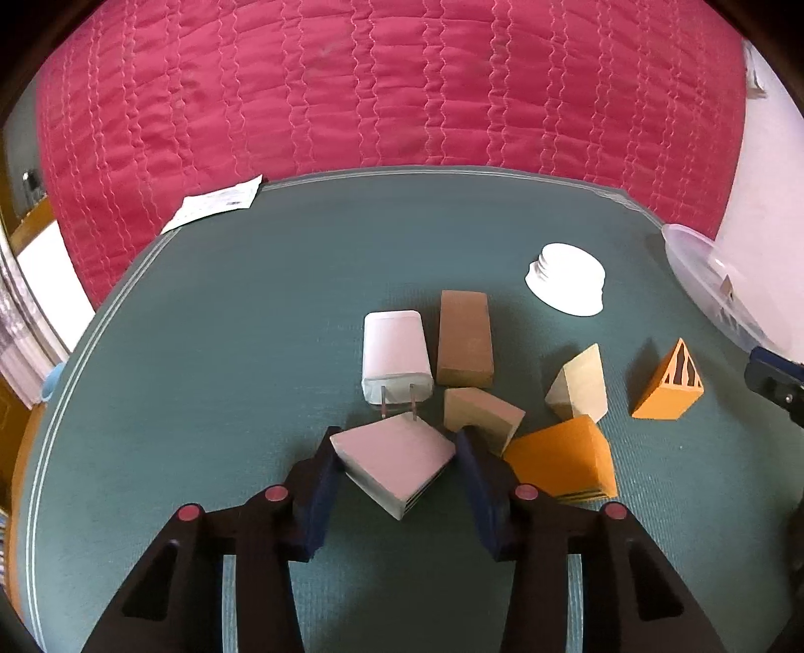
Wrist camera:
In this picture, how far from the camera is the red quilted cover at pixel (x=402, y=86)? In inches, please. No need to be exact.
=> The camera is 13 inches from the red quilted cover at pixel (x=402, y=86).
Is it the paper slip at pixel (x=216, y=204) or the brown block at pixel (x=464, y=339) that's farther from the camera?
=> My answer is the paper slip.
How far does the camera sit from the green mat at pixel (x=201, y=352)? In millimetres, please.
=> Looks like 167 millimetres.
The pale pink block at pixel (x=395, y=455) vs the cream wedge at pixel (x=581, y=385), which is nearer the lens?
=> the pale pink block
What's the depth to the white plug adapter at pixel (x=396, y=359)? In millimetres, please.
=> Somewhere near 136 millimetres.
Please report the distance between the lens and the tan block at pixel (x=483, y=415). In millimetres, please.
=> Roughly 112 millimetres.
